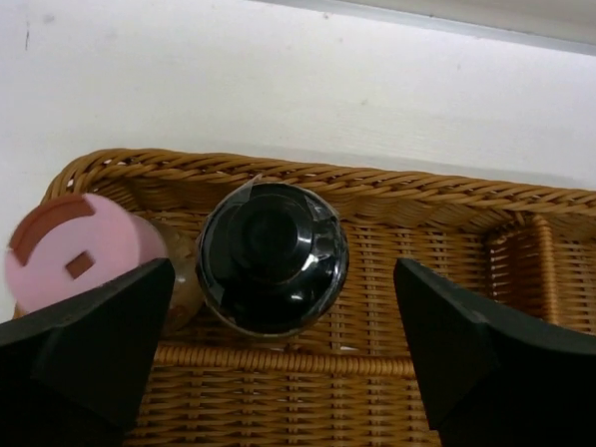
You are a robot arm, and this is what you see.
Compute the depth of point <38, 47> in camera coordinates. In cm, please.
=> 28.1 centimetres.
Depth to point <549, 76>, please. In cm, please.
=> 33.2 centimetres.
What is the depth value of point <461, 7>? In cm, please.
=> 34.5 centimetres.
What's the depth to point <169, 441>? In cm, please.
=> 21.7 centimetres.
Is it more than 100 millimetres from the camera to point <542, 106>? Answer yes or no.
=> Yes.
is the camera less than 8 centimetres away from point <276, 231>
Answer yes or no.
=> No.
